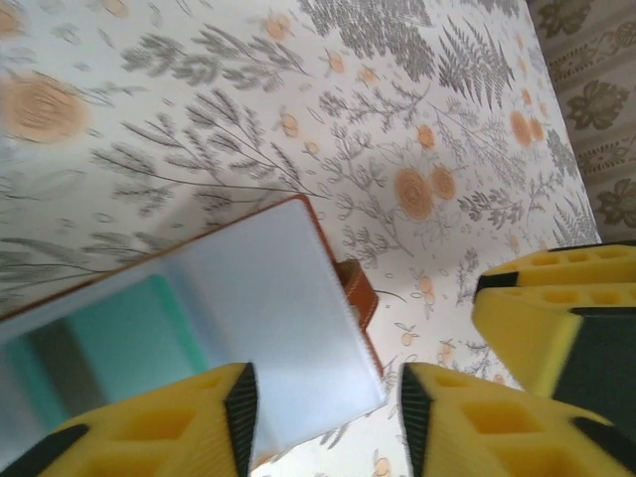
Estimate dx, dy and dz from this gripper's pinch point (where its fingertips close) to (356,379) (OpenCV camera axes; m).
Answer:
(0.013, 0.023, 0.066)

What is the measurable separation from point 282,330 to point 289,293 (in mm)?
15

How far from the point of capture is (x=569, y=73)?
1.781 feet

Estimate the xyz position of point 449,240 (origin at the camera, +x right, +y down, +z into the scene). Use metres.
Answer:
(0.098, 0.001, 0.294)

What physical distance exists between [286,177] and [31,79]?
0.390 ft

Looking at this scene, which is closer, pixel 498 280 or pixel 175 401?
pixel 175 401

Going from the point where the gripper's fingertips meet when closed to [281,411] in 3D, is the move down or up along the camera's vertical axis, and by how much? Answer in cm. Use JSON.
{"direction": "down", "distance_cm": 3.5}

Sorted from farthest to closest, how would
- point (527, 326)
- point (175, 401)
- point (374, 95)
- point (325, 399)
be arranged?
point (374, 95), point (325, 399), point (527, 326), point (175, 401)

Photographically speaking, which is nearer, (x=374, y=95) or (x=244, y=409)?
(x=244, y=409)

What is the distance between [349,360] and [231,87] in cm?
15.1

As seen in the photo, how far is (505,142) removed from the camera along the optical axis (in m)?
0.385

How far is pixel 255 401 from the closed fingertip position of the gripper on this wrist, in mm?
19

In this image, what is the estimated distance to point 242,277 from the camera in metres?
0.156

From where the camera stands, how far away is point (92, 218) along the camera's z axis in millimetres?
155

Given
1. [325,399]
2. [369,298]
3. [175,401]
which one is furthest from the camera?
[369,298]

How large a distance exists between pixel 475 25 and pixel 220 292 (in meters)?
0.403

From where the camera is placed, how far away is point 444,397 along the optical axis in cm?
7.2

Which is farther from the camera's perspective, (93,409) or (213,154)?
(213,154)

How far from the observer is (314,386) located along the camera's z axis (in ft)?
0.515

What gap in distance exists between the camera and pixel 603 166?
53.0cm

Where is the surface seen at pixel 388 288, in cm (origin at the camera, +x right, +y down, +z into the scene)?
(4.2, 3.1, 24.5)

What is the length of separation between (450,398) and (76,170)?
6.26 inches

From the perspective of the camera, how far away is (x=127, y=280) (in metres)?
0.145

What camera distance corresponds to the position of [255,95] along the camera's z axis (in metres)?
0.215

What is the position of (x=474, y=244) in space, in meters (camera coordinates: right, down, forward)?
(0.124, 0.005, 0.314)

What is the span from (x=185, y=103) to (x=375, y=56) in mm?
161

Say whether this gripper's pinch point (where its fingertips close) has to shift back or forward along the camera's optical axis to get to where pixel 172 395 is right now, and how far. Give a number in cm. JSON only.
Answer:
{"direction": "back", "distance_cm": 1.9}
